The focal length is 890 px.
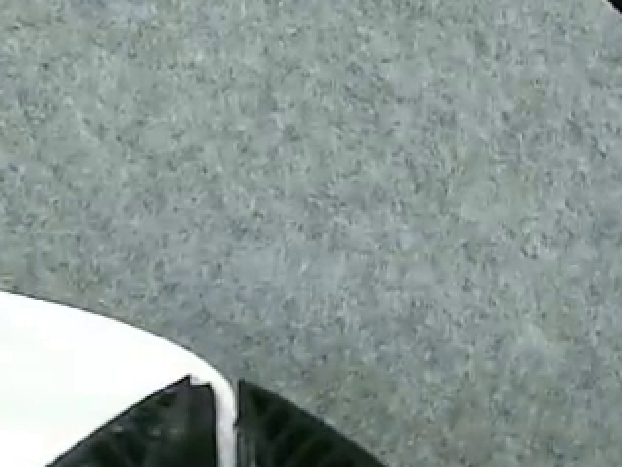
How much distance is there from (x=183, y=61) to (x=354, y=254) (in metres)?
0.069

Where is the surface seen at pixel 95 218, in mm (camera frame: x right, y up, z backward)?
(-54, 4, -223)

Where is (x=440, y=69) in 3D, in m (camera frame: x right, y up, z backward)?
(0.038, 0.048, -0.267)

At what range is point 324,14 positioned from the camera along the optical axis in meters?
0.258

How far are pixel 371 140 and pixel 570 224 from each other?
66 mm

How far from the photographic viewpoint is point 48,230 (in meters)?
0.218

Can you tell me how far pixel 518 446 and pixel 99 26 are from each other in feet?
0.526

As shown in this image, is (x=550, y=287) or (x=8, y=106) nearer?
(x=8, y=106)

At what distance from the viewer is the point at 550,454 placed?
9.82 inches

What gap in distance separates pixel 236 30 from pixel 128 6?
3.0cm

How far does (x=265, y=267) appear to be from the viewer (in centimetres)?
23.5

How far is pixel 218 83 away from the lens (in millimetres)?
242

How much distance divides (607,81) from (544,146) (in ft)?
0.110

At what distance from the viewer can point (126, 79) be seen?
234 mm

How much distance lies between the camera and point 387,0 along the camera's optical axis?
0.266 metres

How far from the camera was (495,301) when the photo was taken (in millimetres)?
255

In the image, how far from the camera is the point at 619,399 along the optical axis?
26.1 cm

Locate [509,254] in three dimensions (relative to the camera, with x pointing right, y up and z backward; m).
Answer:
(0.057, -0.006, -0.260)
